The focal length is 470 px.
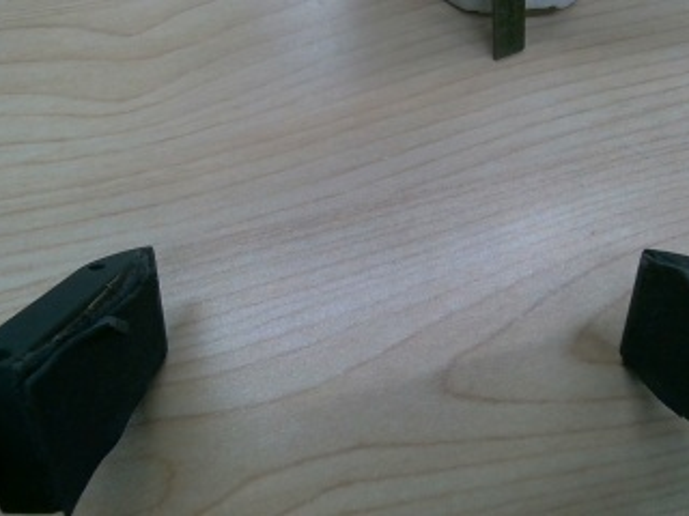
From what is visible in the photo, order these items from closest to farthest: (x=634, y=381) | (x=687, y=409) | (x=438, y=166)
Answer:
(x=687, y=409) < (x=634, y=381) < (x=438, y=166)

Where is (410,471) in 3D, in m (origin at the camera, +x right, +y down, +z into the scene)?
(0.012, 0.040, 0.088)

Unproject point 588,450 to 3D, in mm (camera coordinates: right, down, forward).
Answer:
(47, 37, 89)

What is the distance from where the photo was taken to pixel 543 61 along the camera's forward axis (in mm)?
128

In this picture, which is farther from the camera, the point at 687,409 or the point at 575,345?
the point at 575,345

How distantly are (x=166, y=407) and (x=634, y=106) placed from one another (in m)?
0.134

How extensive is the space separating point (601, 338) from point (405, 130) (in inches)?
2.60

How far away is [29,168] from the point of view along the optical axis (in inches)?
4.51

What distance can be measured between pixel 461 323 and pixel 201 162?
2.86 inches

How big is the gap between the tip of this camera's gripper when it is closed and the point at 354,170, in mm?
25

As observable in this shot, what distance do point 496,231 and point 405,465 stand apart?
0.178 feet

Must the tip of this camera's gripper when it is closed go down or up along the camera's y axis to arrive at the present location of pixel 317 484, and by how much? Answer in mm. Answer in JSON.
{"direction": "down", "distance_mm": 41}

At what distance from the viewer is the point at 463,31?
0.435ft

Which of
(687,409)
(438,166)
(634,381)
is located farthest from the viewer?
(438,166)

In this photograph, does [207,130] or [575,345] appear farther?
[207,130]

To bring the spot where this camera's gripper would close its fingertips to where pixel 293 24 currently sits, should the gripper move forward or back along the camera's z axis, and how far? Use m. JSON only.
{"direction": "forward", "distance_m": 0.022}

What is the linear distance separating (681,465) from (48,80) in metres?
0.173

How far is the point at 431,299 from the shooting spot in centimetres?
10.1

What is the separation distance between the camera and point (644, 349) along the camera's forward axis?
80 mm

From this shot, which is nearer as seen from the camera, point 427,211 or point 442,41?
point 427,211

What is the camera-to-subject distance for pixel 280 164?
0.376ft

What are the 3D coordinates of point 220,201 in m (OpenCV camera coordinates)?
(-0.029, -0.013, 0.111)

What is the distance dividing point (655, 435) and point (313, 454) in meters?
0.066

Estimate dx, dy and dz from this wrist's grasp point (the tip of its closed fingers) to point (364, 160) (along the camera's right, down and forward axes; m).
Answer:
(-0.005, -0.026, 0.003)

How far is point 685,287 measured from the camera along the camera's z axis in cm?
7.0

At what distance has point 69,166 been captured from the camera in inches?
4.52

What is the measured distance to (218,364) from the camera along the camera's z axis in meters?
0.096
